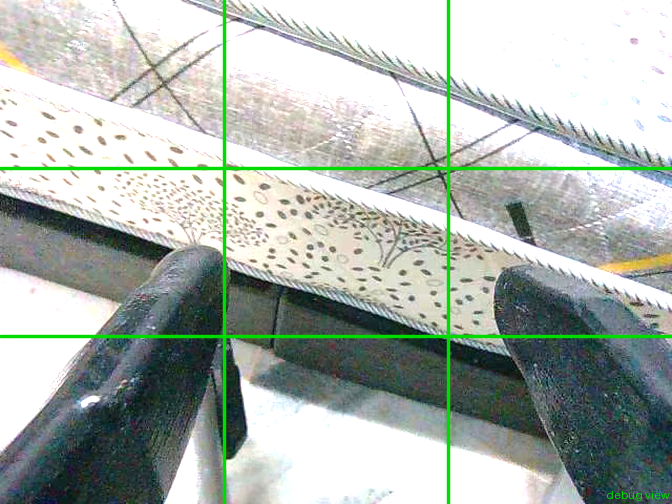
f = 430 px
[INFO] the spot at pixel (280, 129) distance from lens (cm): 21
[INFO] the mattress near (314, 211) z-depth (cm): 25
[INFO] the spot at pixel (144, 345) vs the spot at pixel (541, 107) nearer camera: spot at pixel (144, 345)
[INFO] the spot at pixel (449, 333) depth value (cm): 35
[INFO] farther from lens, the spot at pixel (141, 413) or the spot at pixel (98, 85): spot at pixel (98, 85)
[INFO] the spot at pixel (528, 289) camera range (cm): 9
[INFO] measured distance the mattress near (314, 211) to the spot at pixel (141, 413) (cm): 19
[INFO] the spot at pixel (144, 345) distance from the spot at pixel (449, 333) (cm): 32
